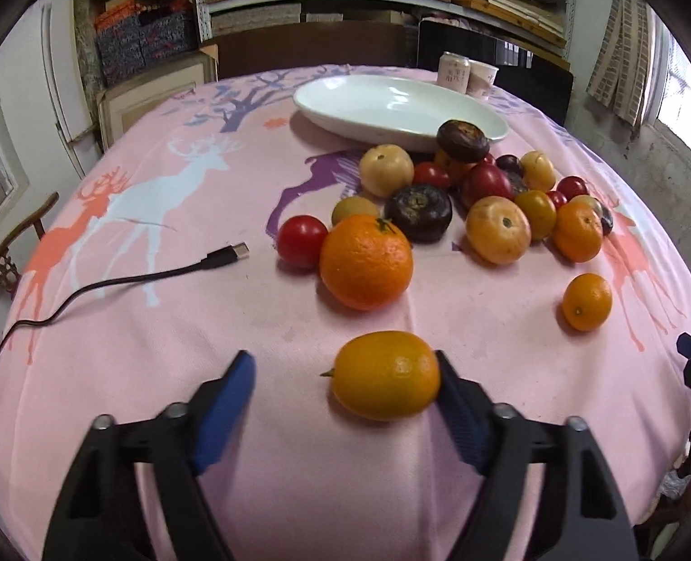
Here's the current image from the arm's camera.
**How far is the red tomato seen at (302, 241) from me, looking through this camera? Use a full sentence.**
Looking through the camera, the red tomato seen at (302, 241) is about 0.136 meters away.

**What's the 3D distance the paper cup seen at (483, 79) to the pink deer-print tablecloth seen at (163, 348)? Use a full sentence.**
Measured in 3D, the distance from the paper cup seen at (483, 79) to the pink deer-print tablecloth seen at (163, 348) is 0.667 meters.

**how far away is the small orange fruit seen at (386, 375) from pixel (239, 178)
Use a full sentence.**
Pixel (239, 178) and the small orange fruit seen at (386, 375) sit about 0.202 meters from each other.

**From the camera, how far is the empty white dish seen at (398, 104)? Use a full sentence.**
The camera is separated from the empty white dish seen at (398, 104) by 0.333 meters.

